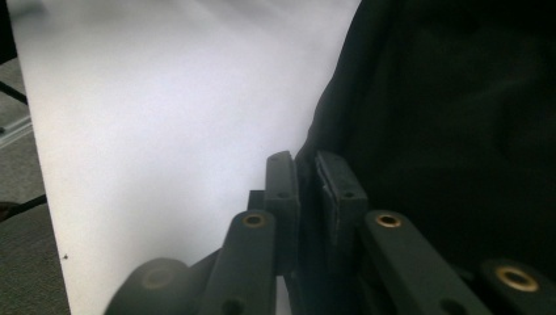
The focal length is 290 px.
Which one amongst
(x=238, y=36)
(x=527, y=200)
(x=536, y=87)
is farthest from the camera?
(x=238, y=36)

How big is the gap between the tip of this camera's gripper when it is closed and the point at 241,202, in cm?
3.9

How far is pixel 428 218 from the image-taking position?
115mm

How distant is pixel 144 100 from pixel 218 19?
0.247ft

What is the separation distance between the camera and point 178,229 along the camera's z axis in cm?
13.2

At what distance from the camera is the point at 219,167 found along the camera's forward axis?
146mm

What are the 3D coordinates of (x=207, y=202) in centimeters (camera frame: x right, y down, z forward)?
(-3.3, 2.2, 13.7)

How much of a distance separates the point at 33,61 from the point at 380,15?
0.23 m

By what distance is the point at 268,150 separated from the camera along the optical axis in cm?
14.8

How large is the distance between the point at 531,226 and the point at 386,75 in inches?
3.82

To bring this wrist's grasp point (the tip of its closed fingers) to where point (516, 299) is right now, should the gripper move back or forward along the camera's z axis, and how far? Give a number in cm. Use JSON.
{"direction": "back", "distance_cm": 6.2}

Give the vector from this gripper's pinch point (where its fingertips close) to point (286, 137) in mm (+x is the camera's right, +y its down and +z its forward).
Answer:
(-4, -17, 36)

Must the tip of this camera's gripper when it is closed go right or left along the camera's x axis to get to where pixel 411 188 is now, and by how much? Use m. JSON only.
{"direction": "right", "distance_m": 0.049}

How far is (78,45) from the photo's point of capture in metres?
0.19

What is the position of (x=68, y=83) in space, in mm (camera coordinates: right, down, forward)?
(-131, -46, 178)

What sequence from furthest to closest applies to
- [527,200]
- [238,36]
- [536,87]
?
[238,36]
[536,87]
[527,200]

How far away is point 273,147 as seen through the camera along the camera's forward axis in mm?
149

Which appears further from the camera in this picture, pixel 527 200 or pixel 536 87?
pixel 536 87

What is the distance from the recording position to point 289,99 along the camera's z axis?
0.529 ft

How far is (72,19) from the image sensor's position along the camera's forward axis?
0.21 m

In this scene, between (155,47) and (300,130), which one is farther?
(155,47)

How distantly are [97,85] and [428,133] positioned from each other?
193 millimetres

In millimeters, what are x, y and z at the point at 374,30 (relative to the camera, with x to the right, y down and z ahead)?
(55, -72, 161)

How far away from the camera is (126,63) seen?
184mm

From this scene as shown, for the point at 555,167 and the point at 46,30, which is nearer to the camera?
the point at 555,167

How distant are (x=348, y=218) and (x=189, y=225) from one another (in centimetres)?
8.5

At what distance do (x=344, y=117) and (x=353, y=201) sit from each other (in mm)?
76
